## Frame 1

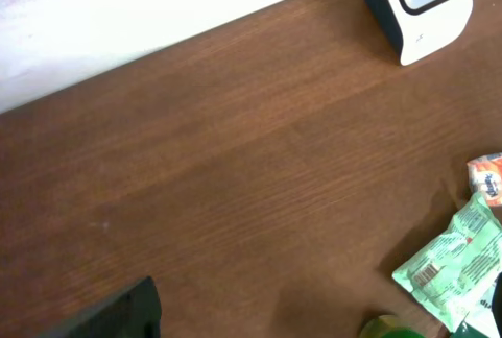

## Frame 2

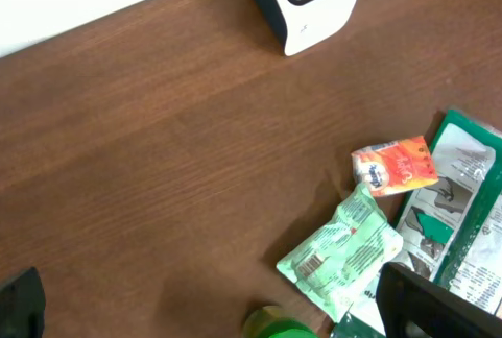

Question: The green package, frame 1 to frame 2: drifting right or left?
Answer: Left

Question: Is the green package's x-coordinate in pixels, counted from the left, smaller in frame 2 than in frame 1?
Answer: Yes

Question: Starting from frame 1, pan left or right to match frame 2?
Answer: Right

